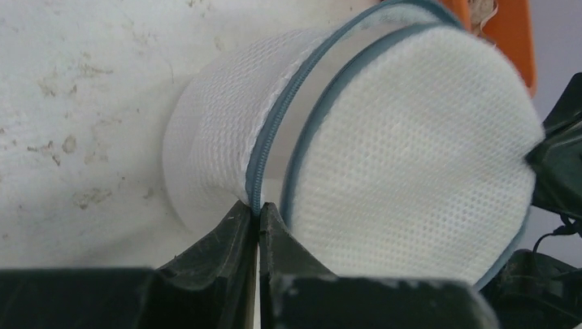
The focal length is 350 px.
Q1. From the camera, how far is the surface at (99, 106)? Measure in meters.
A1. ~0.205 m

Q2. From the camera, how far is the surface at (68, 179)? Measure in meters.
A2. ~0.190 m

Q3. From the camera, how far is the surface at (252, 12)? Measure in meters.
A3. ~0.300 m

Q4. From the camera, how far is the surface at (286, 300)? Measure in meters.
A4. ~0.032 m

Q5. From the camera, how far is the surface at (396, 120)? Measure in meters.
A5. ~0.160 m

